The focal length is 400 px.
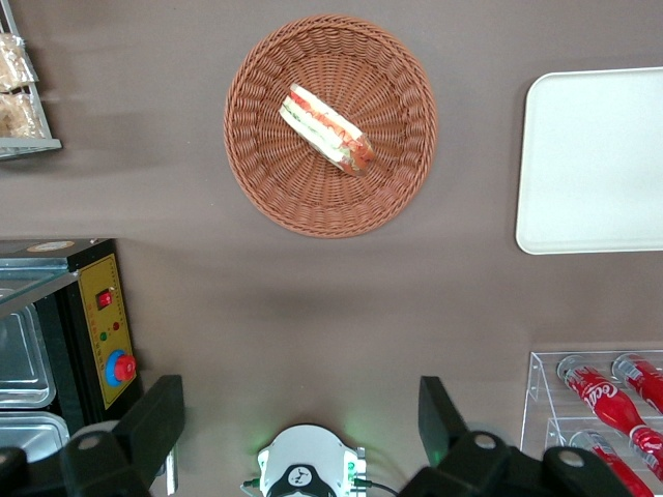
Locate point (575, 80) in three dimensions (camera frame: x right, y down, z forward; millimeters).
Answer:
(343, -247, 568)

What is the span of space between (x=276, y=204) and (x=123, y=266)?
29.7cm

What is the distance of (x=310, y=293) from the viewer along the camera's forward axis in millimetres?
677

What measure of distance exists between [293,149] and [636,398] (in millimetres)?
671

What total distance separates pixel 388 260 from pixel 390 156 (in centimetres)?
16.5

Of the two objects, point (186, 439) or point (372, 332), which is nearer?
point (372, 332)

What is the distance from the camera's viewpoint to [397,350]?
0.699 meters

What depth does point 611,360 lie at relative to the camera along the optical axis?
0.683 metres

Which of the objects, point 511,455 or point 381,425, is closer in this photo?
point 511,455

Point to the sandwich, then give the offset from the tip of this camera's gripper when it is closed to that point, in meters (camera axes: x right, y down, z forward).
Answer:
[328,128], offset (0.005, -0.208, 0.338)

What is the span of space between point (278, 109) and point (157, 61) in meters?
0.193

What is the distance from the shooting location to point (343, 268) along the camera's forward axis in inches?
26.07

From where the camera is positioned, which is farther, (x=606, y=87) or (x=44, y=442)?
(x=44, y=442)

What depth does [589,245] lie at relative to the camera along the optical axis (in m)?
0.632

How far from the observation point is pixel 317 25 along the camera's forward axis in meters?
0.516

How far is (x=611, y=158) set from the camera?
595 millimetres

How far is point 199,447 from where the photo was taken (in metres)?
0.774

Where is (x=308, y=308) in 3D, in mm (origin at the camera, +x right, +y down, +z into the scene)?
(-44, 92, 684)
